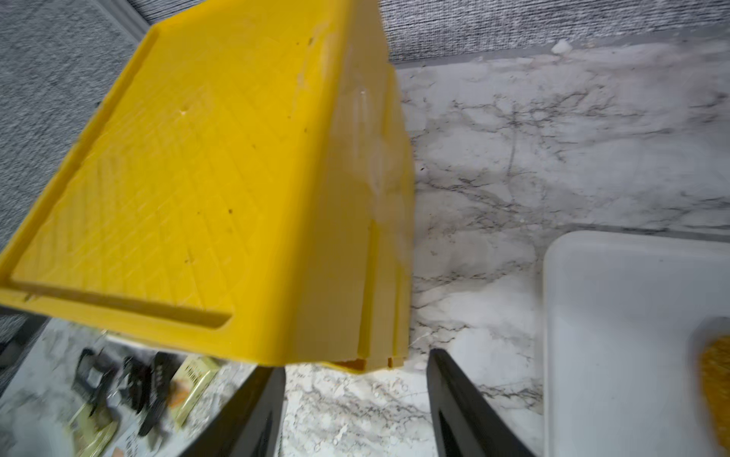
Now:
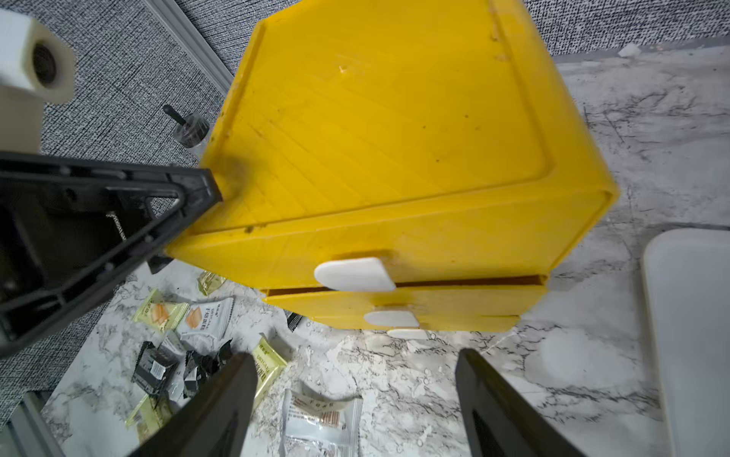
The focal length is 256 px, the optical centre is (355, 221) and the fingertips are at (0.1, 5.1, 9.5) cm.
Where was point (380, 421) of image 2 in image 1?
[302, 421]
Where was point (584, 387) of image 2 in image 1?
[484, 384]
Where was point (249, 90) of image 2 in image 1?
[116, 111]
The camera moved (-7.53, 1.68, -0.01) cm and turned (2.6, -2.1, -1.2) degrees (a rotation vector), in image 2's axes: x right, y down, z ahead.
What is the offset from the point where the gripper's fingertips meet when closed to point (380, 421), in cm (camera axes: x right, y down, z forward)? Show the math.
Same point in image 1: (302, 421)
Lens distortion: small
Without the rotation = (302, 421) rotated by (-2.6, 2.1, 1.2) degrees = (306, 438)
Disparity in x = 306 - 380 = -74 px
Pixels from centre = 306 - 355 = -49 px
Depth = (focal length * move right - pixels from centre * move ahead) / disparity = (256 * (-7.53) - (-49) * (-0.01)) / (-74) = (-1927.68 - 0.49) / (-74) = -1928.17 / (-74) = 26.1 cm
Right of the camera ≈ 2.6 cm
Down from the camera ≈ 19.0 cm
From the fingertips = (right, down, depth) - fingertips = (2.6, 19.0, 26.1) - (0.1, 5.1, 9.5) = (2.5, 13.9, 16.6) cm
Would the fingertips close on that exact spot? no
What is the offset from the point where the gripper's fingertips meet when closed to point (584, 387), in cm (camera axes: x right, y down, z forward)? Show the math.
Same point in image 1: (484, 384)
Lens distortion: small
Without the rotation = (484, 384) rotated by (-2.6, 2.1, 1.2) degrees = (497, 407)
Disparity in x = 497 - 584 = -87 px
Pixels from centre = 497 - 355 = 142 px
Depth = (focal length * move right - pixels from centre * move ahead) / disparity = (256 * (-7.53) - 142 * (-0.01)) / (-87) = (-1927.68 - (-1.42)) / (-87) = -1926.26 / (-87) = 22.1 cm
Right of the camera ≈ 19.9 cm
Down from the camera ≈ 13.3 cm
From the fingertips = (right, down, depth) - fingertips = (19.9, 13.3, 22.1) - (0.1, 5.1, 9.5) = (19.8, 8.2, 12.6) cm
Would the fingertips close on that exact spot? no
